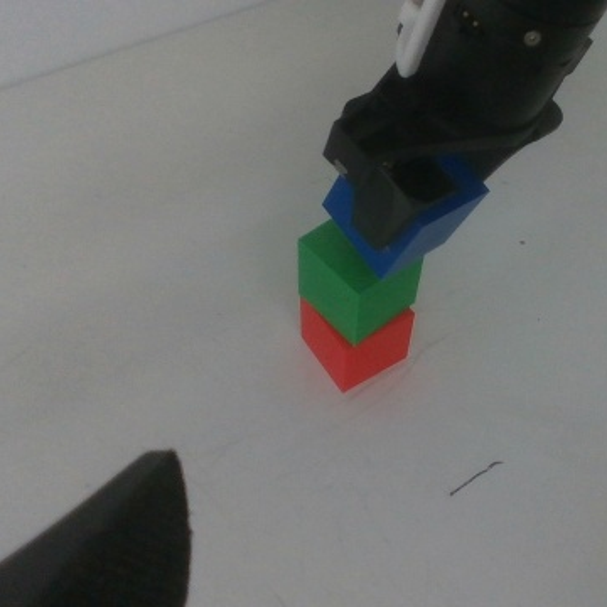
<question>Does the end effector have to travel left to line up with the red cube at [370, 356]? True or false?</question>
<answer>true</answer>
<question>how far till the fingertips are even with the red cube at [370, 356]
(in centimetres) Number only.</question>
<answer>32.4</answer>
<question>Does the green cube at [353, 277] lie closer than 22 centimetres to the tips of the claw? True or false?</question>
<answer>false</answer>
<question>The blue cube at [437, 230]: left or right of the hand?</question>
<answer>right</answer>
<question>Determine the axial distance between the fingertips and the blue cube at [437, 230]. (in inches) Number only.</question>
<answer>10.0</answer>
